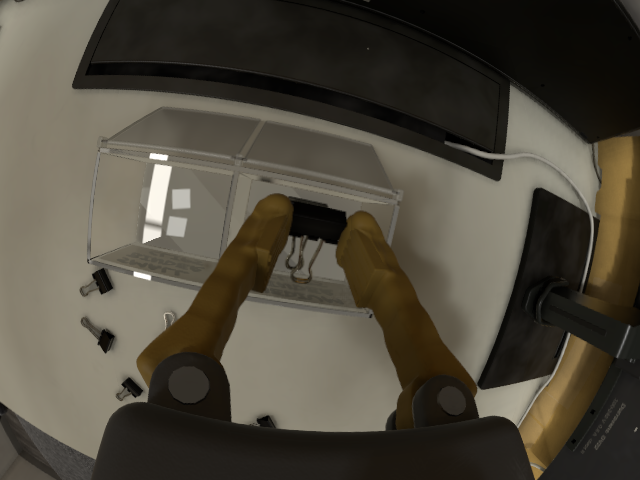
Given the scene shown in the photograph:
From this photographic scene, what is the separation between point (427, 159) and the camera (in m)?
0.203

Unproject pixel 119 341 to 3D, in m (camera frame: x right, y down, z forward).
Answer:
(-0.177, 0.089, 0.191)

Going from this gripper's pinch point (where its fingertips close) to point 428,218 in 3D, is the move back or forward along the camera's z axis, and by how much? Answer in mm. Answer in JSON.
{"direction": "forward", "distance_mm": 75}

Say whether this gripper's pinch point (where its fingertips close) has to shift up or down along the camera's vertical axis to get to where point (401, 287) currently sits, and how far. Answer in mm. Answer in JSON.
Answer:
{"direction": "down", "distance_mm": 23}

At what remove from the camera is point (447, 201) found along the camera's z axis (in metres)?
0.211

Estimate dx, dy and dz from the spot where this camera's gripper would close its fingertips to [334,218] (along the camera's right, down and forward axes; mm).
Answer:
(9, -5, -7)

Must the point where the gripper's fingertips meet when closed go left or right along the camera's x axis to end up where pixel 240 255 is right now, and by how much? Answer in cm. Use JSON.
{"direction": "left", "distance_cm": 2.4}

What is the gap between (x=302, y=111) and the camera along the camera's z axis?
0.182m

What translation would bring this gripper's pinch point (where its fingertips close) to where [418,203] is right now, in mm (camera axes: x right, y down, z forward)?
(79, -23, 72)

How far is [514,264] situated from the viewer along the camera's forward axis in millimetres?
233

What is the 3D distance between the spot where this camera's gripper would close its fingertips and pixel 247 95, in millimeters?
115

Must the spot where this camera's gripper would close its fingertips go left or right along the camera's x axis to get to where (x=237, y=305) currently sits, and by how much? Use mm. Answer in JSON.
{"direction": "left", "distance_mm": 24}

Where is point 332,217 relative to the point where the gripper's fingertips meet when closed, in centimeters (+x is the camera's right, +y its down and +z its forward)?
(0.8, -0.5, -0.7)

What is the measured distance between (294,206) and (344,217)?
0.024m

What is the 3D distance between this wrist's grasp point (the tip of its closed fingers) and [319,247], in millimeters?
11

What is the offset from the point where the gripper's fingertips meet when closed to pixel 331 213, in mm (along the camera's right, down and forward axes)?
(8, -7, -4)

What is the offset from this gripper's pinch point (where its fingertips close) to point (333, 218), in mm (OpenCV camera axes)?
(8, -5, -7)

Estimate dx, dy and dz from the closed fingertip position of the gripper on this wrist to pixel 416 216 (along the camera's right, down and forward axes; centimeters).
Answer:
(7.8, -1.3, 7.3)
